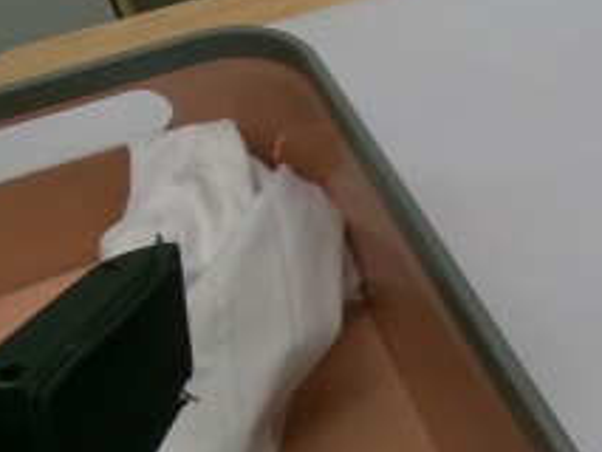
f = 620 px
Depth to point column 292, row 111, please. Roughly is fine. 25 centimeters.
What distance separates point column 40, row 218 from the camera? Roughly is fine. 27 centimeters.
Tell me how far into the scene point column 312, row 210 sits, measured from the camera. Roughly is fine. 22 centimeters.
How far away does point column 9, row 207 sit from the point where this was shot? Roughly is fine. 26 centimeters.
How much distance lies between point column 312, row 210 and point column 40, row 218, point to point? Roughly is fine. 12 centimeters.
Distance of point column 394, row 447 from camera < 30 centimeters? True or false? True.
